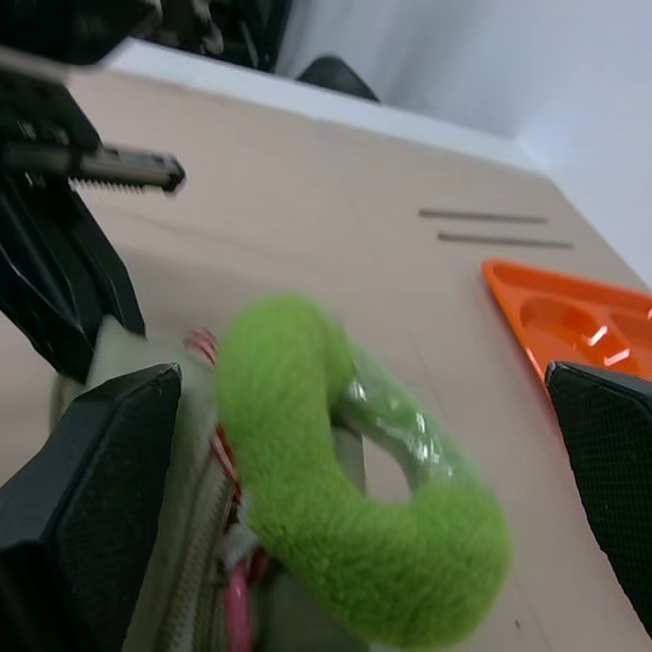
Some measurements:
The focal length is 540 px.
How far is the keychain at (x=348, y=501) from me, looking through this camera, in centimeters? around 8.7 centimeters
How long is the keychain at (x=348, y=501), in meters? around 0.064 meters
